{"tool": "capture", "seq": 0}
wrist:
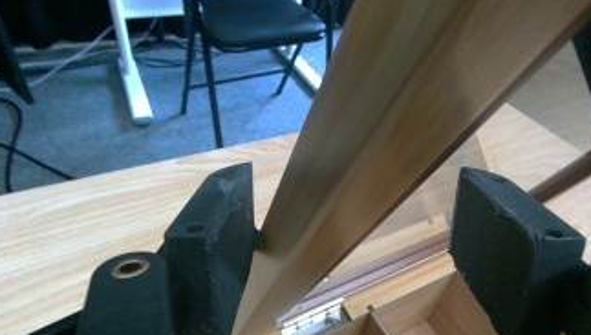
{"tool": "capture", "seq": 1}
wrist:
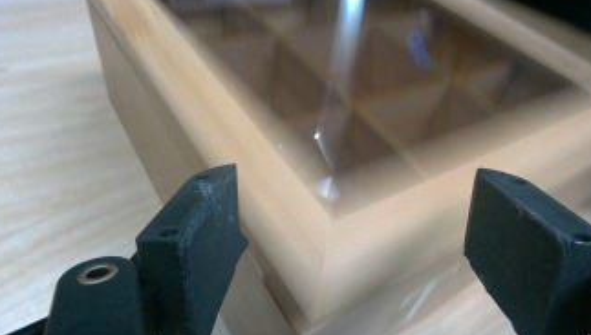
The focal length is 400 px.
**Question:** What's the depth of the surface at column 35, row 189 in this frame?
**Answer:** 219 mm

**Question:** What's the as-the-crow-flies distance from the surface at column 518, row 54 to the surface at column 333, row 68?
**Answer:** 109 mm

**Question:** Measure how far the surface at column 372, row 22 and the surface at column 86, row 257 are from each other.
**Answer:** 210 mm

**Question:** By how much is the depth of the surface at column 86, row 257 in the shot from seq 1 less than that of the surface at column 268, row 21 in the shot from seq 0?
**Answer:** 986 mm

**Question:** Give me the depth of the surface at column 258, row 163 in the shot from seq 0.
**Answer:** 432 mm

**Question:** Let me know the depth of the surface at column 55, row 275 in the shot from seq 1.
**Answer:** 185 mm

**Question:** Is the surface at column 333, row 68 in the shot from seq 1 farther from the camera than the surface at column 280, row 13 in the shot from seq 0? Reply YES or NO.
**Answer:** NO

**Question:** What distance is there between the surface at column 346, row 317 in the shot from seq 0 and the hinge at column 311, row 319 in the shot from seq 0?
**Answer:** 20 mm

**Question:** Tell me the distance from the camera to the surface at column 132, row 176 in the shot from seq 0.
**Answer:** 402 mm

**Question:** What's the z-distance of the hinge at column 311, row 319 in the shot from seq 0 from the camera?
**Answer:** 217 mm

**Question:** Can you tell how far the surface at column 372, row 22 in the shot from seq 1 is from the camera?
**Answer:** 255 mm

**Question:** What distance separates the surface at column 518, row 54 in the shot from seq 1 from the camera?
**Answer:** 222 mm

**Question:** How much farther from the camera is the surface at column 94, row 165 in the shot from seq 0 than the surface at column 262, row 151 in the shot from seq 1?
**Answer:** 1186 mm

